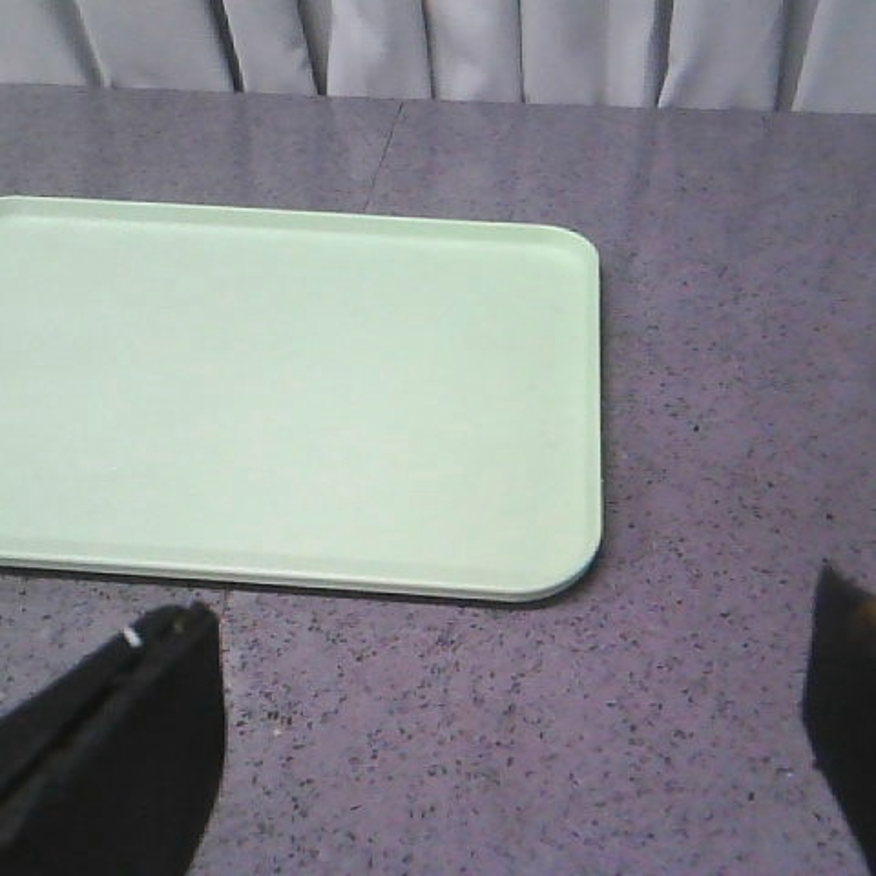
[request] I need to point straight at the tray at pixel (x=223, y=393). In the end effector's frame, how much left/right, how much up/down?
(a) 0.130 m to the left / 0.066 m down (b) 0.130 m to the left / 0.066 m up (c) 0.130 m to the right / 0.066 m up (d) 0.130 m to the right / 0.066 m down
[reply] a
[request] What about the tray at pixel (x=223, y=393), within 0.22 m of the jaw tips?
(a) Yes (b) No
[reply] b
